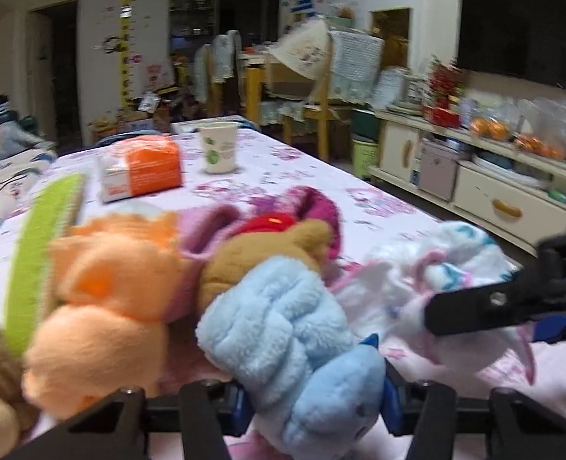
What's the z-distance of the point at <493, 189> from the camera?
About 107.8 cm from the camera.
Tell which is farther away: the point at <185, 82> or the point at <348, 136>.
Looks like the point at <185, 82>.
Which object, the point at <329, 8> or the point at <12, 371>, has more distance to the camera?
The point at <329, 8> is more distant.
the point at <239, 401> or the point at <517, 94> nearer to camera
The point at <239, 401> is the nearer one.
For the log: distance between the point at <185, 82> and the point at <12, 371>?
Approximately 375.1 cm.
